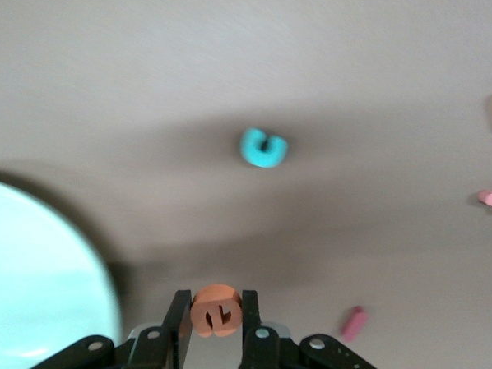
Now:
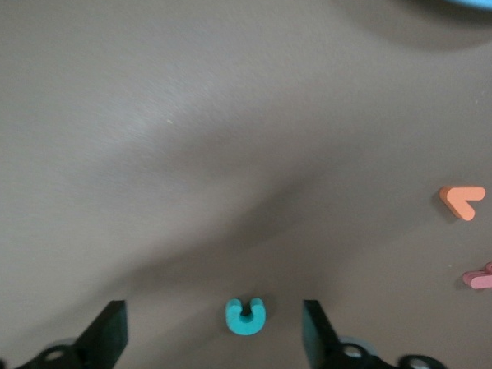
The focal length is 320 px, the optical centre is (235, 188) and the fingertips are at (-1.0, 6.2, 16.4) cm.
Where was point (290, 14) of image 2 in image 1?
out of view
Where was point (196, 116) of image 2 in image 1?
out of view
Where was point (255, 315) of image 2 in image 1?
[274, 149]
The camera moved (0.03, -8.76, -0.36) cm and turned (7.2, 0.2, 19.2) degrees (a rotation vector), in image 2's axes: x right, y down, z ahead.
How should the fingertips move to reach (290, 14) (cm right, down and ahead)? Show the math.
Match in image 1: out of view, so can't triangulate
Depth ≈ 18.3 cm
Right of the camera ≈ 3.2 cm
Down from the camera ≈ -10.1 cm
From the fingertips = (right, down, depth) - fingertips = (3.2, -10.1, 18.3) - (-1.0, 6.2, 16.4) = (4.2, -16.3, 1.9) cm
Is that point where the fingertips would close? no
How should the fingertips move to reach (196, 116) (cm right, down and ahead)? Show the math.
Match in image 1: out of view, so can't triangulate
Depth ≈ 18.7 cm
Right of the camera = (x - centre x) × depth / focal length = (196 - 235) × 18.7 / 320 = -2.3 cm
Down from the camera = (y - centre y) × depth / focal length = (116 - 188) × 18.7 / 320 = -4.2 cm
From the fingertips = (right, down, depth) - fingertips = (-2.3, -4.2, 18.7) - (-1.0, 6.2, 16.4) = (-1.3, -10.4, 2.3) cm
Is that point where the fingertips would close? no
